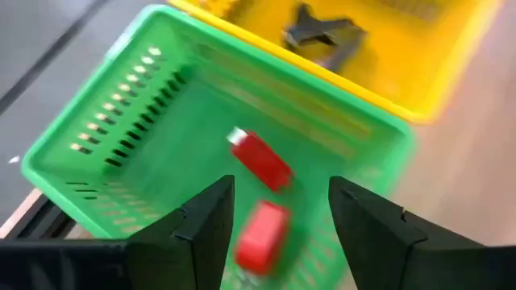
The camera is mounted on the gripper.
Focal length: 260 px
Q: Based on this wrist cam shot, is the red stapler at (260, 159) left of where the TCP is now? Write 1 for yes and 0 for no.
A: 1
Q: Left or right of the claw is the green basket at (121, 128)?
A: Left
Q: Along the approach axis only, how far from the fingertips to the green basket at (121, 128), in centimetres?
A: 5.8 centimetres
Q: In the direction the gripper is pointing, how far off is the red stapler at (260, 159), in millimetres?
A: 41 millimetres
